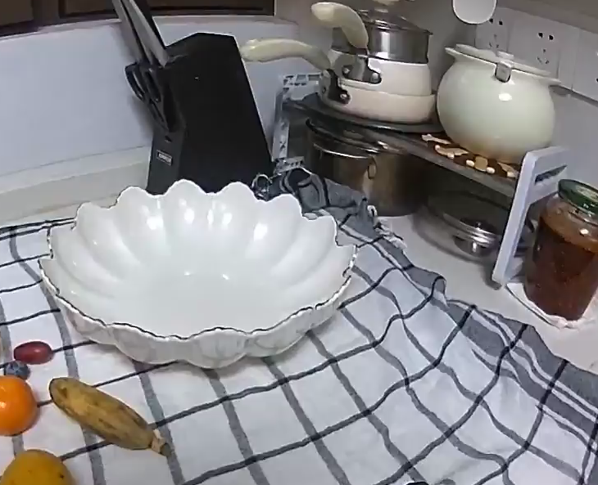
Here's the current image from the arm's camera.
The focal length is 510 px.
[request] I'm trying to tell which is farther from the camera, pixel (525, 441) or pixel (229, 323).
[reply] Pixel (229, 323)
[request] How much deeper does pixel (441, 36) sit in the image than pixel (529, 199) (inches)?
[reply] Approx. 8.2 inches
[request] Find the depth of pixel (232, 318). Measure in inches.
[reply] Approx. 18.4 inches
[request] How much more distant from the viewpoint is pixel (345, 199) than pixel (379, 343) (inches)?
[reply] Approx. 9.1 inches
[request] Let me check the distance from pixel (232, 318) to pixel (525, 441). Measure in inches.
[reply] Approx. 11.4 inches
